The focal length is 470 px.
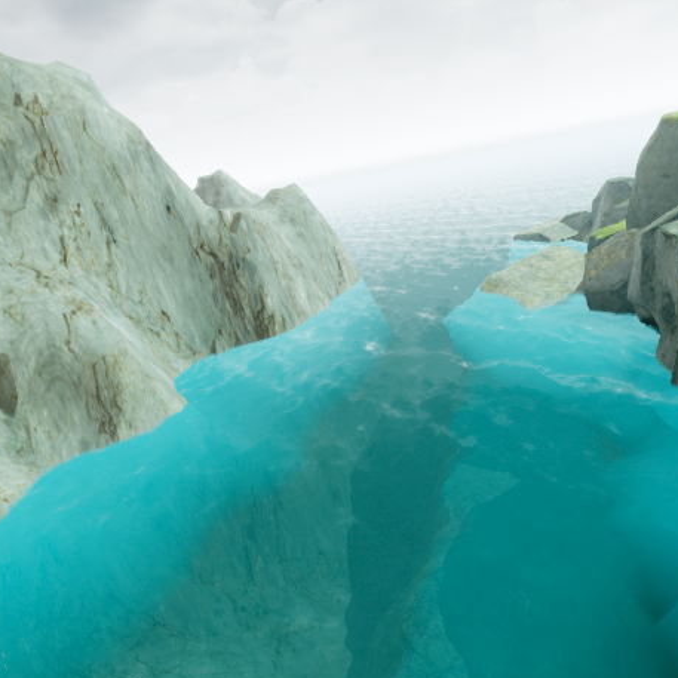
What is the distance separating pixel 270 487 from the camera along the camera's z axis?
18.8 metres

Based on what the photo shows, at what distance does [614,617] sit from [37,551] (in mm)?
15235

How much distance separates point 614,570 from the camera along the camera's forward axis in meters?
12.6

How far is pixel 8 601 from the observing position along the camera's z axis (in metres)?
11.9

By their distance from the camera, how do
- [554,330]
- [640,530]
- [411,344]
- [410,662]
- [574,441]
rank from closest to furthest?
[410,662], [640,530], [574,441], [554,330], [411,344]

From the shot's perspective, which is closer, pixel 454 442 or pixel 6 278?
pixel 6 278

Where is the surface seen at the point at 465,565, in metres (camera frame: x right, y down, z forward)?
(3.63, 6.59, 13.38)

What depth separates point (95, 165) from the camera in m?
20.6

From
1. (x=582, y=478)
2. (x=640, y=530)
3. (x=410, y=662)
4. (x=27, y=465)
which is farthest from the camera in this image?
(x=582, y=478)

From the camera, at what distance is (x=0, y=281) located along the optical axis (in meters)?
16.6

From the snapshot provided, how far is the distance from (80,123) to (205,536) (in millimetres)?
17772

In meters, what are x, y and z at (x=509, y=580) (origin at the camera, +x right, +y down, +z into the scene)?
(4.65, 6.65, 12.70)

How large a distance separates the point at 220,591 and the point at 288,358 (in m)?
11.3

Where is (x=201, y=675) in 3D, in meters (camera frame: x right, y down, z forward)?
(-4.15, 10.14, 13.32)

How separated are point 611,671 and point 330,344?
62.0ft

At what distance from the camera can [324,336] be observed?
86.2ft

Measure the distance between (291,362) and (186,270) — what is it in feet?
22.1

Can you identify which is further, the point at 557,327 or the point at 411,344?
the point at 411,344

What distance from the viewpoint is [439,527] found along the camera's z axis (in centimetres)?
1619

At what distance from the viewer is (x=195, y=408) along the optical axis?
18.2 m

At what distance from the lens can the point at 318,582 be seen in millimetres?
18999

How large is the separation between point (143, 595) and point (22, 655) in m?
3.23

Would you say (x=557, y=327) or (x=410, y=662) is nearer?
(x=410, y=662)
